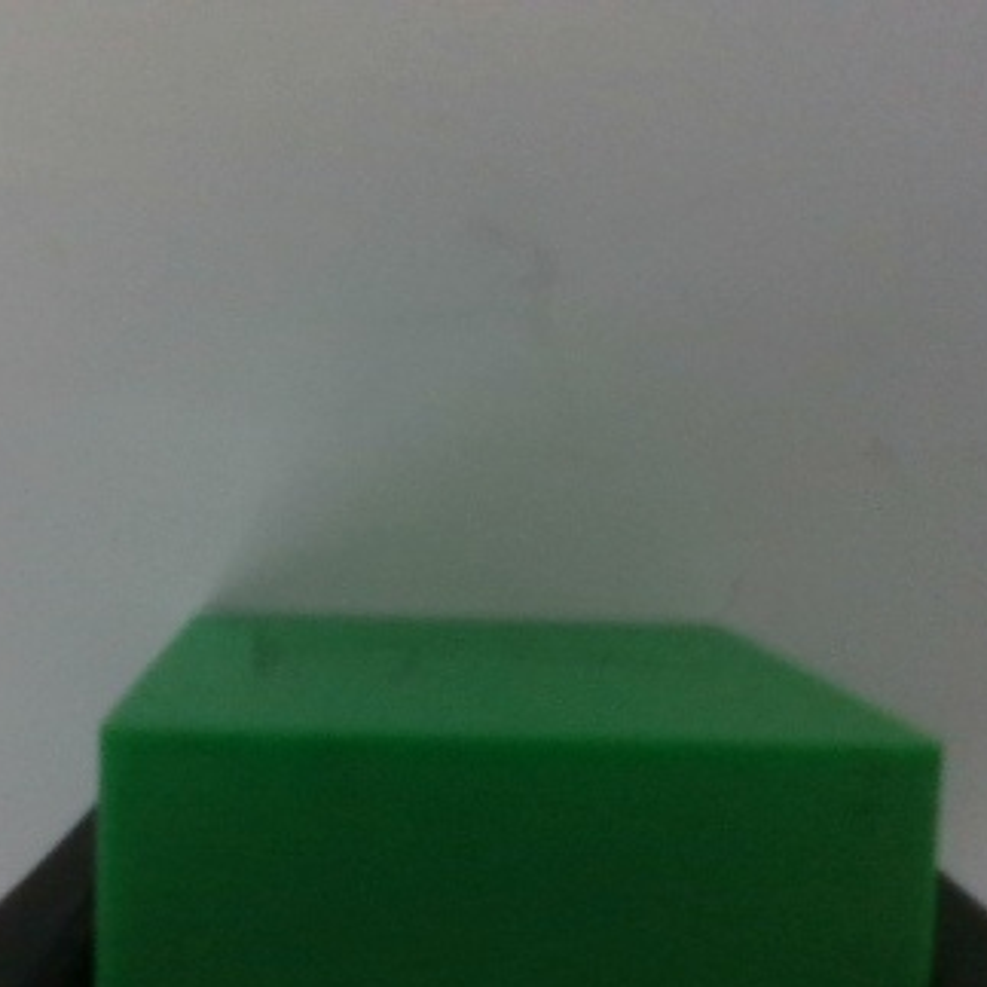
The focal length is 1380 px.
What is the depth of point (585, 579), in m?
0.130
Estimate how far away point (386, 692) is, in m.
0.099
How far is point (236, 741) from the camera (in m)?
0.084
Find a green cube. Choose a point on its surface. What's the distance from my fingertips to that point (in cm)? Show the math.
Where the fingertips would meet: at (469, 915), depth ≈ 11.9 cm
Green cube: at (517, 857), depth ≈ 8.6 cm
Ahead = object depth − fingertip depth = 8.6 − 11.9 = -3.3 cm
Right of the fingertips ≈ 0.1 cm
Down from the fingertips ≈ -1.2 cm
Straight-line distance = √(ahead² + right² + down²) = √((-3.3)² + 0.1² + (-1.2)²) = 3.5 cm
